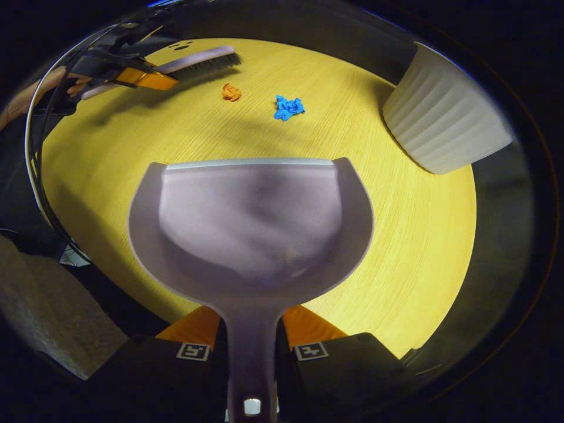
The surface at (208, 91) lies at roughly 25 cm from the camera.
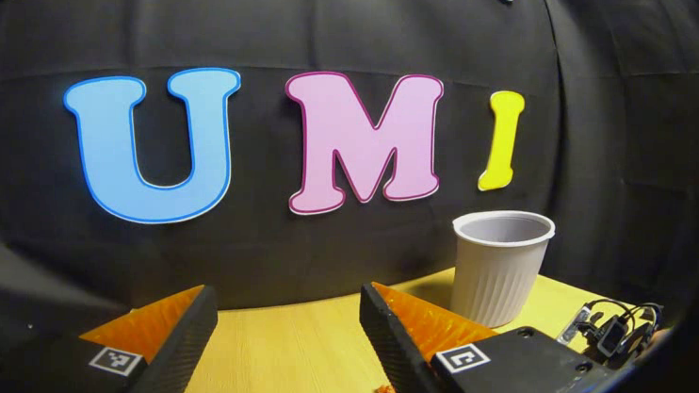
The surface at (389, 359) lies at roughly 11 cm from the camera.
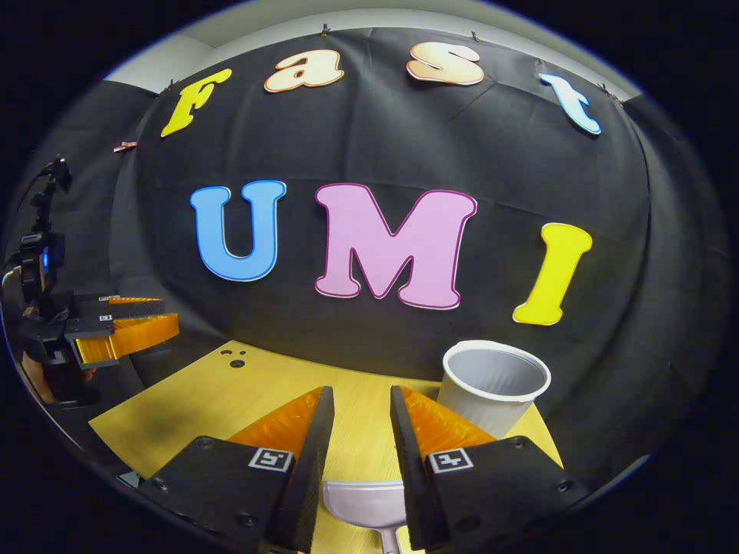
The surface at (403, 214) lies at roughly 49 cm from the camera.
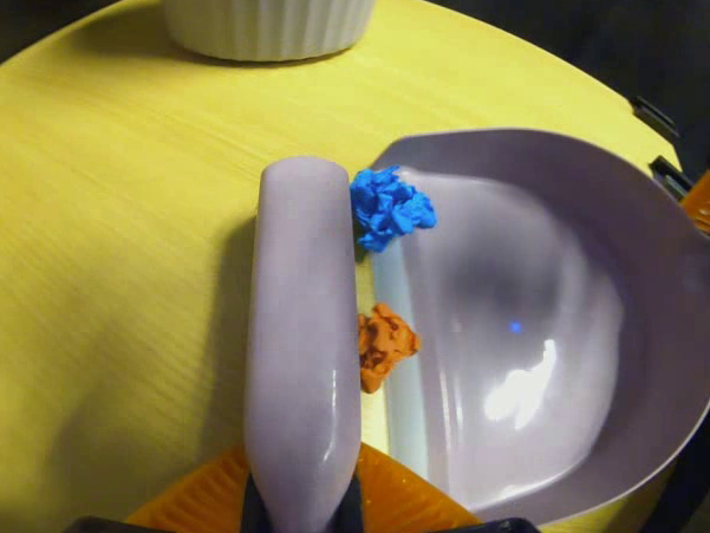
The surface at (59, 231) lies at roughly 16 cm from the camera.
